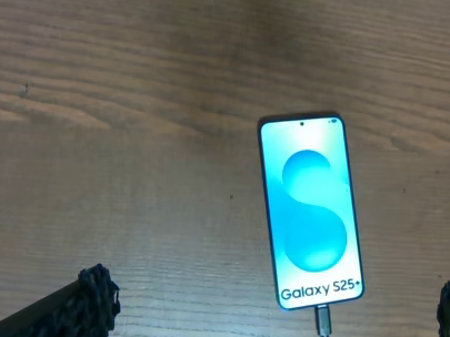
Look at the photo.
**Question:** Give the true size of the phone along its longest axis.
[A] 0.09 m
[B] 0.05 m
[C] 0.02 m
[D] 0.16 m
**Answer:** D

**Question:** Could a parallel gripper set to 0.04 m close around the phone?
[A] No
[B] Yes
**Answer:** A

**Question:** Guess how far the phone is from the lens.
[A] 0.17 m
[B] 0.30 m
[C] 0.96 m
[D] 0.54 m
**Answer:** B

